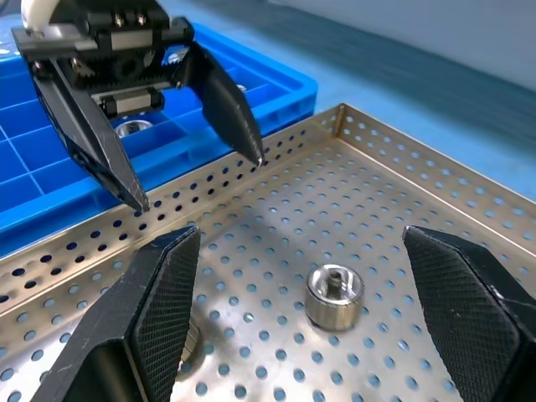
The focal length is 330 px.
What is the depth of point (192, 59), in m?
0.175
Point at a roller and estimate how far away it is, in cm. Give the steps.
Position in the image: (332, 293)
Edges: (331, 332), (337, 265)
Size in pixels = √((337 - 331)² + (332 - 265)²) = 67 px
Actual size ≈ 4.1 cm
Depth = focal length · actual size / size in pixels = 330 · 4.1 / 67 = 20.2 cm
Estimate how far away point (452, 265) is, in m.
0.077
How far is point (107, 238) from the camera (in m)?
0.218
